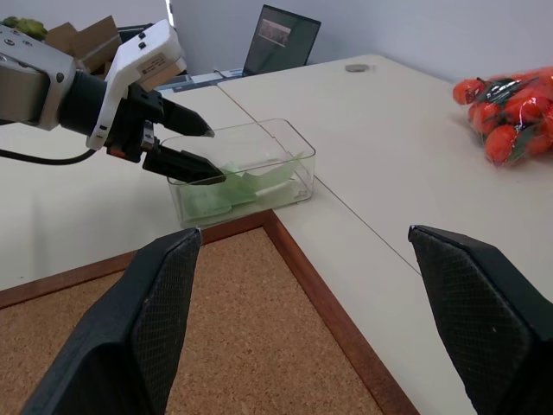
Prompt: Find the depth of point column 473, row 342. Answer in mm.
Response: I'd estimate 71 mm.

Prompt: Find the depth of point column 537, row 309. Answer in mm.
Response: I'd estimate 60 mm.

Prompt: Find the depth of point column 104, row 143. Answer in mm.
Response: I'd estimate 268 mm.

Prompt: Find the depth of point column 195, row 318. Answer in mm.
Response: I'd estimate 240 mm.

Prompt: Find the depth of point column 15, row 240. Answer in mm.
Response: I'd estimate 323 mm.

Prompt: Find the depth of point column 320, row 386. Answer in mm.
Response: I'd estimate 201 mm.

